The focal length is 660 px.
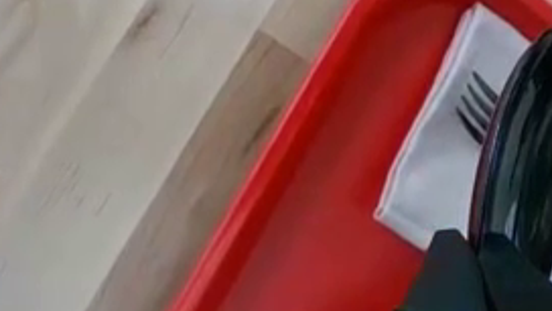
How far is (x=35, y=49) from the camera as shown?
11.14 inches

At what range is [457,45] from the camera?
0.308m

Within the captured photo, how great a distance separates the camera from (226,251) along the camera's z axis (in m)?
0.286

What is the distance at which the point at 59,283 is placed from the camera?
0.291 meters

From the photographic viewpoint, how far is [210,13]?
296 millimetres

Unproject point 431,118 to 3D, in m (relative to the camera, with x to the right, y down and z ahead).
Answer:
(0.073, -0.017, 0.305)

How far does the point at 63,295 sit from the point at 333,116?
135 mm

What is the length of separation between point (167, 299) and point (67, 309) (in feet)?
0.125

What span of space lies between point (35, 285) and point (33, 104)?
0.072 meters

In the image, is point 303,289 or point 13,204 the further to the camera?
point 303,289

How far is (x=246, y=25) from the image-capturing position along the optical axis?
0.300 m

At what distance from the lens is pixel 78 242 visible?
11.48 inches

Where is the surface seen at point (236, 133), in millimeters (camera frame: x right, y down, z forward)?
(-16, -10, 303)

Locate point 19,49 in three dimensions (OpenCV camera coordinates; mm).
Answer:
(-96, -41, 282)

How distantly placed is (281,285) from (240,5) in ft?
0.418

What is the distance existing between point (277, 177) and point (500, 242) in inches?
7.76

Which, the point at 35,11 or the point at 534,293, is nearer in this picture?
the point at 534,293

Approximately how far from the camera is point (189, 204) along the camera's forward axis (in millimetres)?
300

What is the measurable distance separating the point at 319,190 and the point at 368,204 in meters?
0.026

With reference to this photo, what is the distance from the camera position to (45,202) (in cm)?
28.8

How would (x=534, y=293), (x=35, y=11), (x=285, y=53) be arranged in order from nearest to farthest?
1. (x=534, y=293)
2. (x=35, y=11)
3. (x=285, y=53)

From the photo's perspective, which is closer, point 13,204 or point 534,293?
point 534,293

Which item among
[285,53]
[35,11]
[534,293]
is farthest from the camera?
[285,53]
